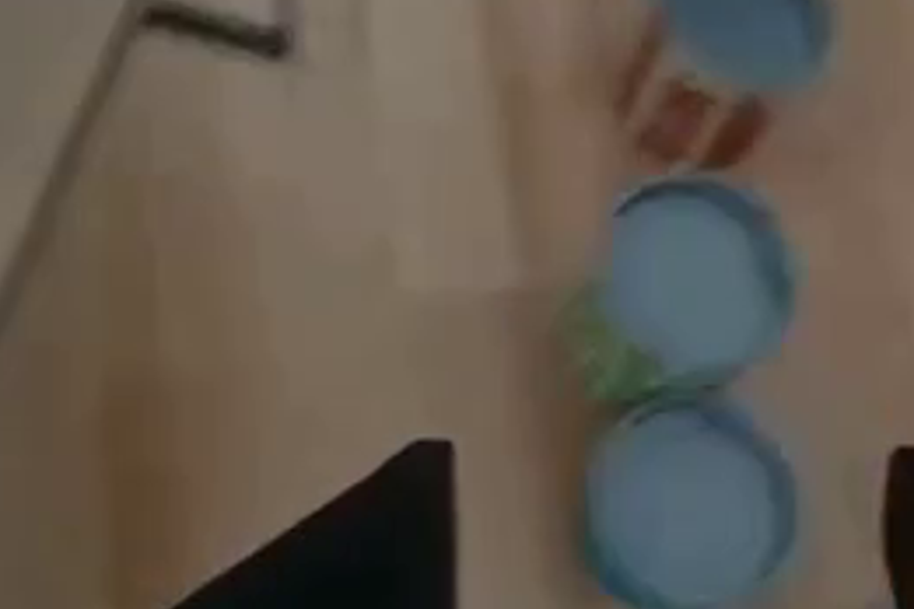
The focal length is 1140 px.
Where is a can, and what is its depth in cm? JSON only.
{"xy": [681, 313], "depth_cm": 34.0}
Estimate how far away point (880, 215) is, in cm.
43.6
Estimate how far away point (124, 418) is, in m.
0.339
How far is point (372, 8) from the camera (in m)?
0.422
